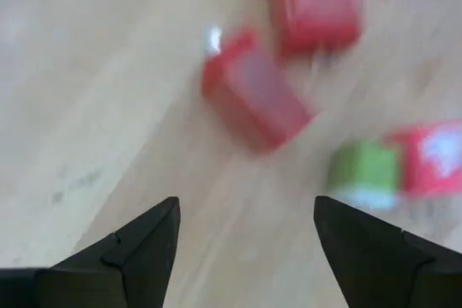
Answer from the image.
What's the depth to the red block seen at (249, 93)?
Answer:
13.8 centimeters
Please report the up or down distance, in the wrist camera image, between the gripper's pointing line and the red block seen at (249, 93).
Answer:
Up: 3.8 centimeters
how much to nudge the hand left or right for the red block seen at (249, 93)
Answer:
Right: 0.4 centimeters
